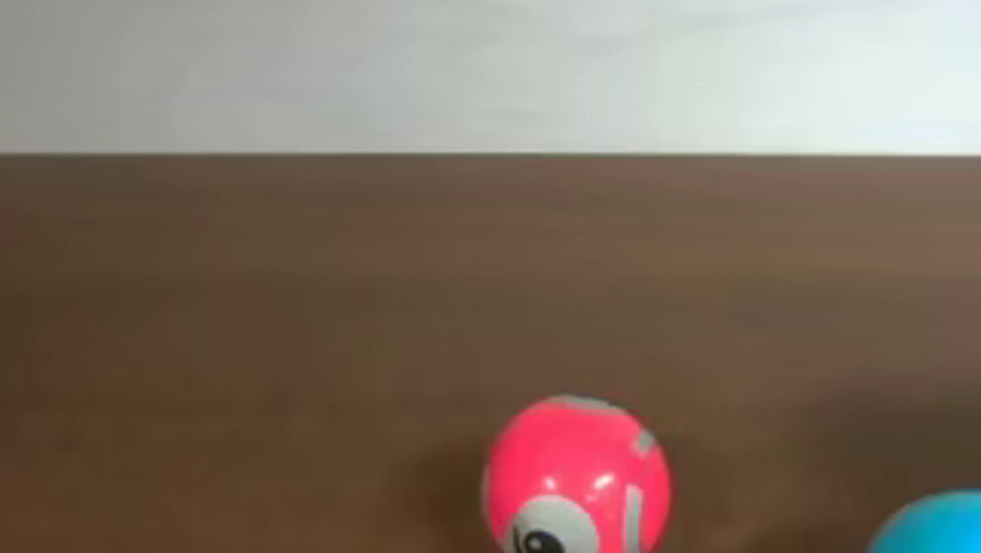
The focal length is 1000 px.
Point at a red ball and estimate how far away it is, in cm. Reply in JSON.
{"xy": [579, 472], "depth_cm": 29.1}
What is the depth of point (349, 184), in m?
0.58
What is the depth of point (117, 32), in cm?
59.1
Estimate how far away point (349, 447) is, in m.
0.38
